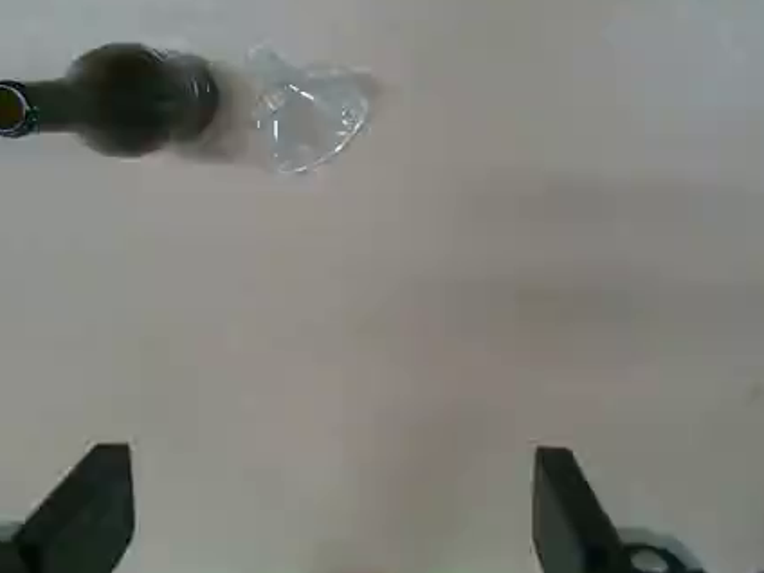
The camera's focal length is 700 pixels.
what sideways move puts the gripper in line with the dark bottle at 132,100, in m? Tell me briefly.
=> Approximately 0.165 metres to the left.
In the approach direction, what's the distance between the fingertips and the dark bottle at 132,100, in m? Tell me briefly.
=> 0.339 metres ahead.
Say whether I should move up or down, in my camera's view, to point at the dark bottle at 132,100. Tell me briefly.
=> Up, as the camera sees it.
